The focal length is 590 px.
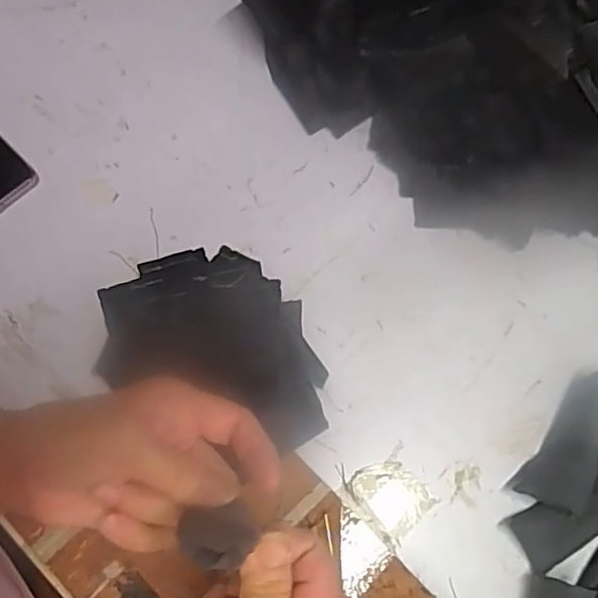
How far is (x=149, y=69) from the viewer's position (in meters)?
0.53

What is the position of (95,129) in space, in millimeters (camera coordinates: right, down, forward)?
(-173, -136, 500)

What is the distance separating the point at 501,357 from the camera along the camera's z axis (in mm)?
481

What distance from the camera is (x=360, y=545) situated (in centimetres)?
39.7

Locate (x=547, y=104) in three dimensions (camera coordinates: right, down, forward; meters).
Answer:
(0.180, -0.139, 0.519)

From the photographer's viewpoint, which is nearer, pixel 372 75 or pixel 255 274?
pixel 255 274

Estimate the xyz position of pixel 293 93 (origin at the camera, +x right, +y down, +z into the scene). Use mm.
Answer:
(-12, -166, 539)

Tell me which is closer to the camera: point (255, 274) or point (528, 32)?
point (255, 274)

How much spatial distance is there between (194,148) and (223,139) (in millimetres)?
25

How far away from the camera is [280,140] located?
524 millimetres

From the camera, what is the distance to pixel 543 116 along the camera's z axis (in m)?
0.52

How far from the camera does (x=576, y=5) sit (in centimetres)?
54.0

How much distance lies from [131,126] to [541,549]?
0.45 meters

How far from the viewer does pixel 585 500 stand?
16.67 inches

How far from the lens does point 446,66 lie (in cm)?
53.2

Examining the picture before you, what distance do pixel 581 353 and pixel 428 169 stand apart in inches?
7.32

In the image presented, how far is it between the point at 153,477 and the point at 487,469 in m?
0.29

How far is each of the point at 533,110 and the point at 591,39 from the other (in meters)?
0.06

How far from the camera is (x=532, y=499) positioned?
1.433 ft

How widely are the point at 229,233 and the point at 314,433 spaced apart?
0.17 metres
